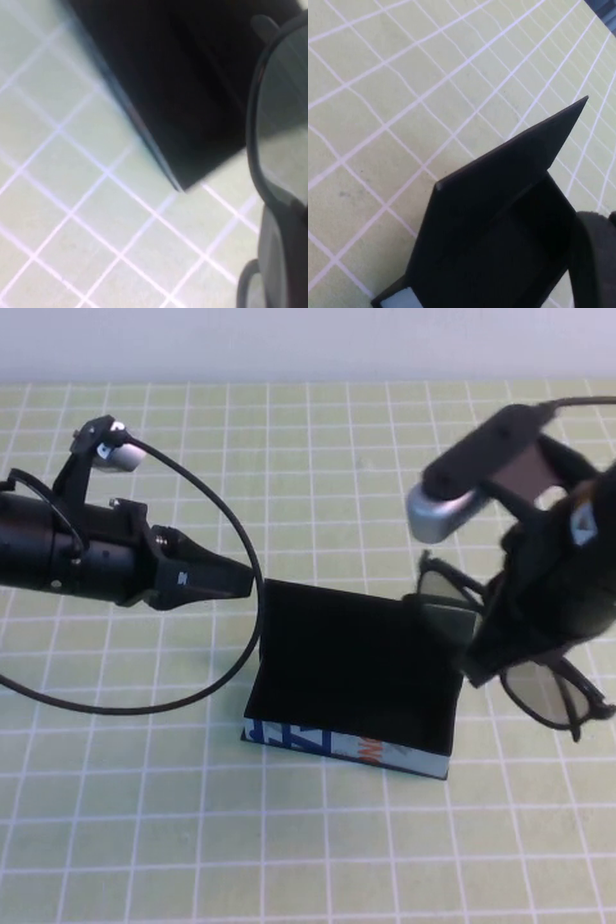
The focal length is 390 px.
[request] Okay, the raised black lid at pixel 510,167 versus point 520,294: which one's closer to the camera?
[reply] raised black lid at pixel 510,167
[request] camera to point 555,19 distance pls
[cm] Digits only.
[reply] 56.6
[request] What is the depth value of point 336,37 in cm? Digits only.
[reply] 28.9
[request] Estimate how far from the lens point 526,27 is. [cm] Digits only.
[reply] 49.4
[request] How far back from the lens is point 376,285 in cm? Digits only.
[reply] 21.7
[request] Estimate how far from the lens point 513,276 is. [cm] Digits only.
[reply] 27.6
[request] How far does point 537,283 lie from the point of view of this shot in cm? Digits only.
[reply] 27.5
